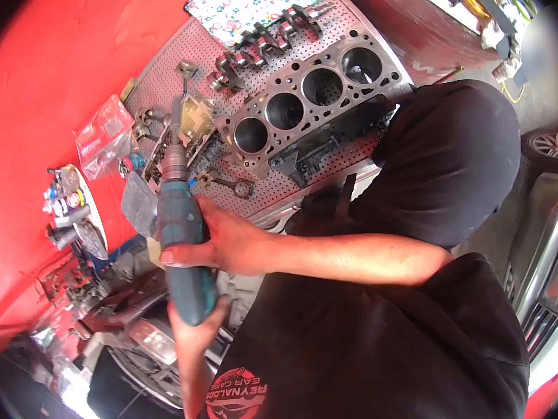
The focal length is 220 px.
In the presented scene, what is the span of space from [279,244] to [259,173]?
0.230m

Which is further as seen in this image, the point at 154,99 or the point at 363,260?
the point at 154,99

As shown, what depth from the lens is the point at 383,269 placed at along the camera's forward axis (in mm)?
215

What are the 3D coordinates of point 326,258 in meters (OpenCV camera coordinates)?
(0.051, 0.052, 0.223)

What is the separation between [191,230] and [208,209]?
34 mm

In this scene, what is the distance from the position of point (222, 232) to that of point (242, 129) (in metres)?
0.299

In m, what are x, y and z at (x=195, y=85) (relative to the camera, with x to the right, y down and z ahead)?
(-0.298, -0.444, 0.634)

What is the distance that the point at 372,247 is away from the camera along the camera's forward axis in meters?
0.227

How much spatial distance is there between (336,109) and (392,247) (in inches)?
9.54

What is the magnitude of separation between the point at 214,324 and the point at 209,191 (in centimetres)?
60.3

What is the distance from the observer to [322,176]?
641 mm

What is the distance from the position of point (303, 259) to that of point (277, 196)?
1.633 feet

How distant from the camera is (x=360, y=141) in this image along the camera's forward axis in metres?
0.558

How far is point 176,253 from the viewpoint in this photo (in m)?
0.189

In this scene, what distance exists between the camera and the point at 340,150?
23.71 inches

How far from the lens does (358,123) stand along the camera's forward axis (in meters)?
0.506

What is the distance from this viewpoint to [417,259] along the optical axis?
0.209 metres

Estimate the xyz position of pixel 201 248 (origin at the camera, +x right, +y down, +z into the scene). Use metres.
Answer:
(-0.076, 0.038, 0.198)

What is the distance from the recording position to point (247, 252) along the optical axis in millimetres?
213
